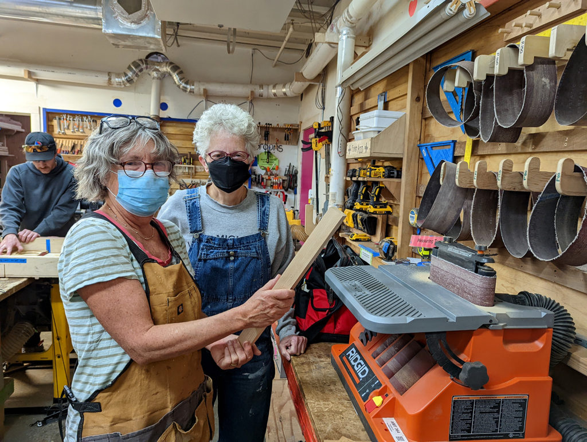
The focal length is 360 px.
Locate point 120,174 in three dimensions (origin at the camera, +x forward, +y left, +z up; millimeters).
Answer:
(1061, 505, 135)

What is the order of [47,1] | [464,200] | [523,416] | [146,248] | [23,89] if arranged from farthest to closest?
[23,89], [47,1], [464,200], [146,248], [523,416]

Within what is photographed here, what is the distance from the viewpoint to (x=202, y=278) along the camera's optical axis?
143 centimetres

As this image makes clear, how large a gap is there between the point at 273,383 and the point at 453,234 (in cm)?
165

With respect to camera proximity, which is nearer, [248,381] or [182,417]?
[182,417]

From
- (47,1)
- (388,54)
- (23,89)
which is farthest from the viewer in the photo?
(23,89)

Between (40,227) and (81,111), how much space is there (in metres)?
3.49

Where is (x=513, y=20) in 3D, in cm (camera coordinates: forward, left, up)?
(128, -77, 70)

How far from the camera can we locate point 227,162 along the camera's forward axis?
1.43 m

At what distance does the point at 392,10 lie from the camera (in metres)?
2.84

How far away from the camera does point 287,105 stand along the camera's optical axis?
645 centimetres

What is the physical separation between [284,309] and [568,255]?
0.78 metres

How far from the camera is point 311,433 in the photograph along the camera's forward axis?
3.42ft

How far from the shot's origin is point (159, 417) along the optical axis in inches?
40.7

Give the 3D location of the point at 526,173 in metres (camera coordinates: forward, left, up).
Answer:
(1.04, -0.67, 0.14)

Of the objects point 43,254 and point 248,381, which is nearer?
point 248,381

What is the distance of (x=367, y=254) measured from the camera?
8.34 ft

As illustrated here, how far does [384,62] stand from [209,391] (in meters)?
2.09

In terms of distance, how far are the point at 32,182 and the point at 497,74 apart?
11.8 feet

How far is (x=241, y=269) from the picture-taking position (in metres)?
1.45

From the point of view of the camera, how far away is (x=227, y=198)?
4.92ft

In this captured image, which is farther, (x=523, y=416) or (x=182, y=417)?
(x=182, y=417)

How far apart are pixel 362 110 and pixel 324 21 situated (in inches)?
90.4
